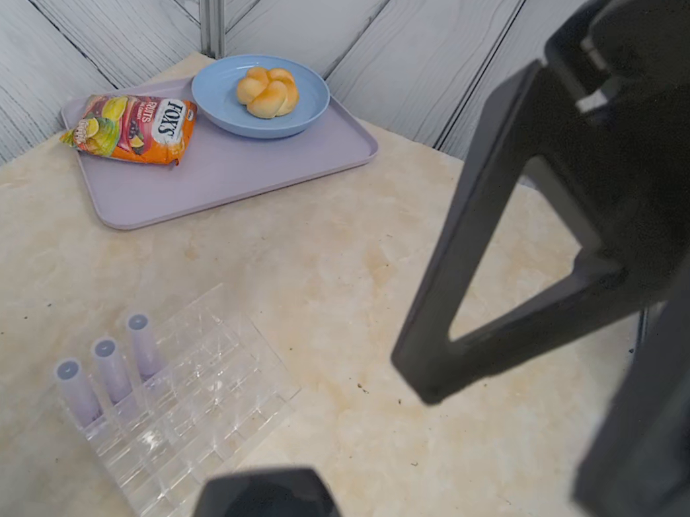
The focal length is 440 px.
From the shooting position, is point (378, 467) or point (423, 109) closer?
point (378, 467)

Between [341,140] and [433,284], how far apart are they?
0.54 m

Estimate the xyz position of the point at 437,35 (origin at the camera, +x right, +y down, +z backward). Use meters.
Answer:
(0.117, -0.288, -0.678)

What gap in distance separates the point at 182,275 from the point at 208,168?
15.9 centimetres

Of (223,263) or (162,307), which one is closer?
(162,307)

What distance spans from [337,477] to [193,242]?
0.26 meters

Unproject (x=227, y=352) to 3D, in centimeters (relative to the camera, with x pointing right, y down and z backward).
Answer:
(-10.6, 8.0, -37.9)

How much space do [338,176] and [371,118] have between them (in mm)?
201

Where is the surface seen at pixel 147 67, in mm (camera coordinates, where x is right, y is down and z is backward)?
(-314, -284, -671)

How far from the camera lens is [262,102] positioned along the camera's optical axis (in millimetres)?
598

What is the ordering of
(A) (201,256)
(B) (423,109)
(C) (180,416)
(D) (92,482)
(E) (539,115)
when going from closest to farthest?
(E) (539,115), (D) (92,482), (C) (180,416), (A) (201,256), (B) (423,109)

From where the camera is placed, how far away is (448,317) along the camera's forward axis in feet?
0.36

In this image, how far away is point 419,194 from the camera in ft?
1.94

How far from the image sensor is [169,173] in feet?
1.65

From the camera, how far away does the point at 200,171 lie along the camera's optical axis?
0.52 metres

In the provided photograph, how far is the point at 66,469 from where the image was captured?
0.924ft

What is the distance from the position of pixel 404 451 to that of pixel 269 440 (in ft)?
0.35

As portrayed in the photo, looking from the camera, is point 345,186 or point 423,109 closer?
point 345,186

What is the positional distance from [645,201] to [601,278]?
2.0 centimetres

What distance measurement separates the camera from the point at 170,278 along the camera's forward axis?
0.41 meters

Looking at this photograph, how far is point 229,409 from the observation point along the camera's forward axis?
1.136ft

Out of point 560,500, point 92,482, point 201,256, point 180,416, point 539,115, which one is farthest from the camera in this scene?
point 201,256

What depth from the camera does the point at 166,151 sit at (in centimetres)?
50.0
